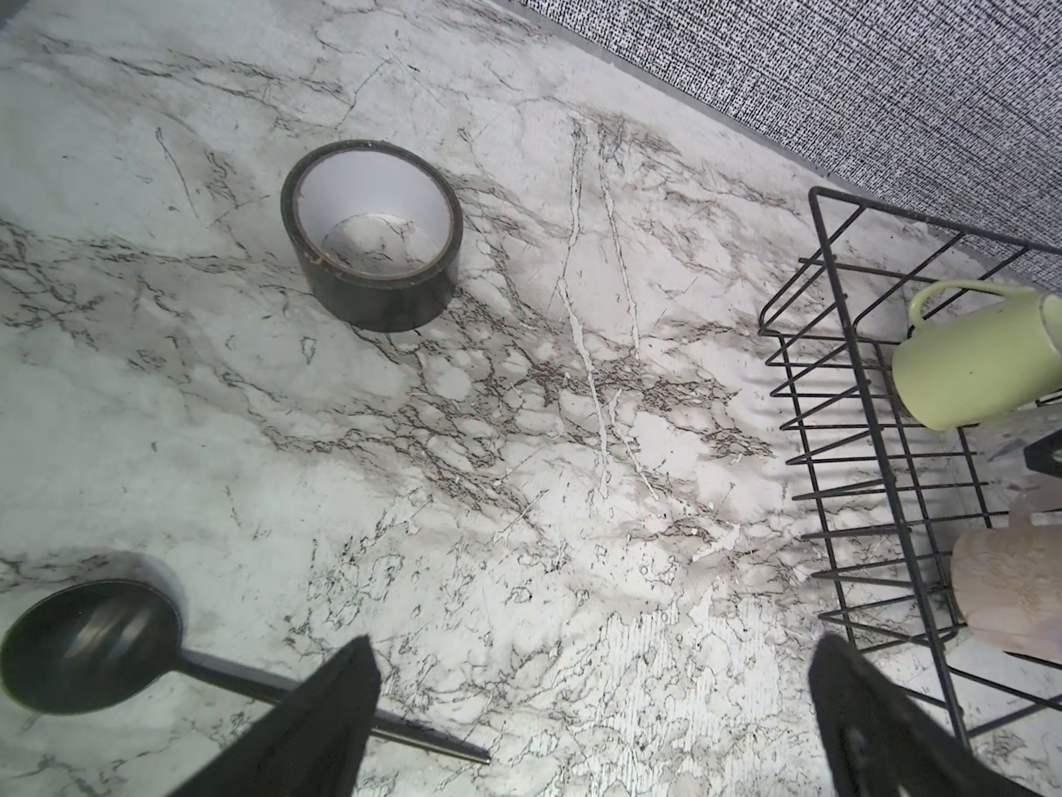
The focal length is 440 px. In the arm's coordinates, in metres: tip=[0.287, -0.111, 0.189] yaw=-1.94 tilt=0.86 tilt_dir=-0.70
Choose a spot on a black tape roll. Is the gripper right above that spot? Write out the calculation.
Black tape roll: at (374, 234)
Where the gripper would land: (475, 609)
Error right in the image ≈ -0.084 m
Error up in the image ≈ 0.220 m
Image right, in the arm's axes = (cos(yaw), sin(yaw)) = (cos(-1.94), sin(-1.94)) = (-0.361, -0.933)
Image up, in the arm's axes = (-sin(yaw), cos(yaw)) = (0.933, -0.361)
Move = error right × image right + error up × image up = -0.084 × (-0.361, -0.933) + 0.220 × (0.933, -0.361) = (0.236, -0.001) m
Goal = tip + move = (0.287, -0.111) + (0.236, -0.001) = (0.523, -0.112) m
Length of the move = √(0.236² + (-0.001)²) = 0.236 m
Lined up (within 0.02 m)? 0.236 ≥ 0.02, so no
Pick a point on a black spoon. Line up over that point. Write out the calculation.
Black spoon: at (89, 645)
Where the gripper would land: (475, 609)
Error right in the image ≈ -0.157 m
Error up in the image ≈ -0.006 m
Image right, in the arm's axes = (cos(yaw), sin(yaw)) = (cos(-1.94), sin(-1.94)) = (-0.361, -0.933)
Image up, in the arm's axes = (-sin(yaw), cos(yaw)) = (0.933, -0.361)
Move = error right × image right + error up × image up = -0.157 × (-0.361, -0.933) + (-0.006) × (0.933, -0.361) = (0.051, 0.149) m
Goal = tip + move = (0.287, -0.111) + (0.051, 0.149) = (0.338, 0.038) m
Length of the move = √(0.051² + 0.149²) = 0.157 m
Already lined up (within 0.02 m)? 0.157 ≥ 0.02, so no
